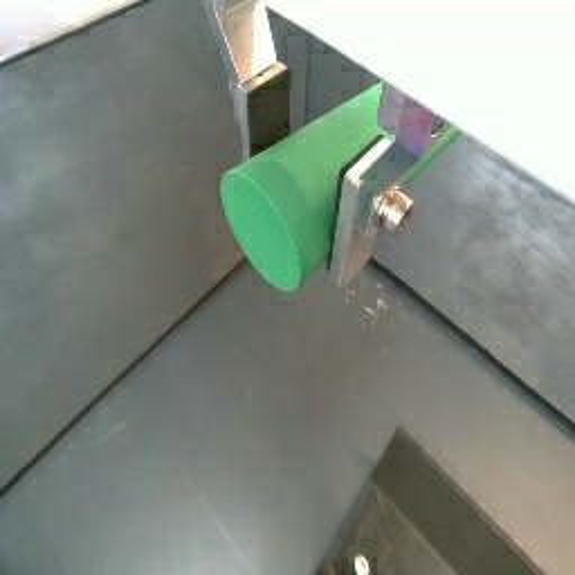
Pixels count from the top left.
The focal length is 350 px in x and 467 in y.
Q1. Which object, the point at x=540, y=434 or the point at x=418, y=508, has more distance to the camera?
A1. the point at x=540, y=434

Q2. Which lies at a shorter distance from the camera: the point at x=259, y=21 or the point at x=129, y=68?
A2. the point at x=259, y=21

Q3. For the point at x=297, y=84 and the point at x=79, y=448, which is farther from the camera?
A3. the point at x=297, y=84

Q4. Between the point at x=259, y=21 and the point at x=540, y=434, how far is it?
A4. roughly 342 mm

